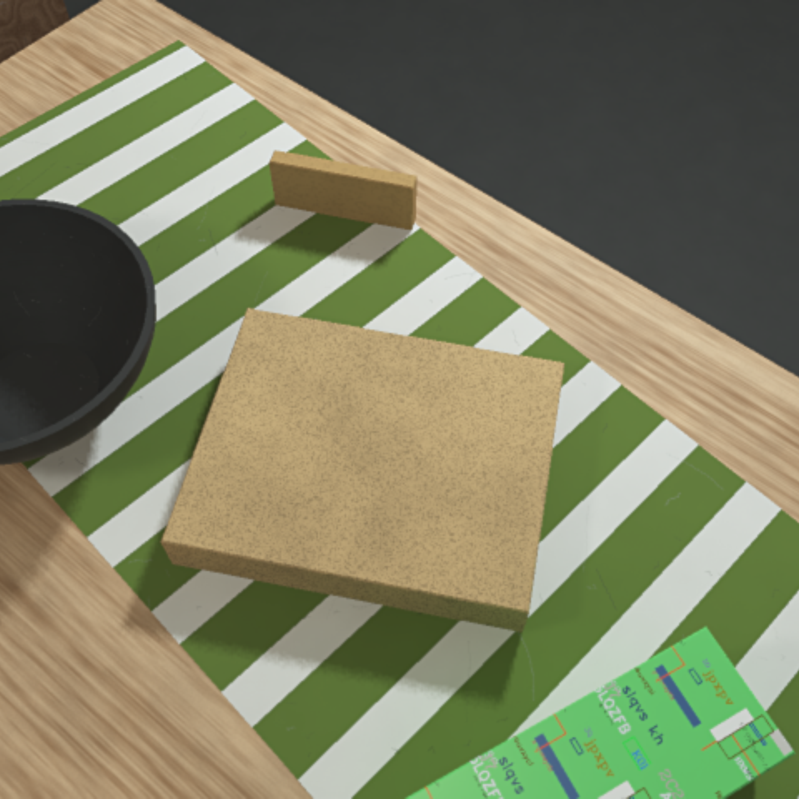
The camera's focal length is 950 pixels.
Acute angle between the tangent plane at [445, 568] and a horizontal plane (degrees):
0 deg
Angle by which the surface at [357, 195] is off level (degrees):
90 deg
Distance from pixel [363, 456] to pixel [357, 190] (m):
0.176 m
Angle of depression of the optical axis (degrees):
58 deg
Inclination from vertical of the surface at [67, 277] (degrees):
34 deg
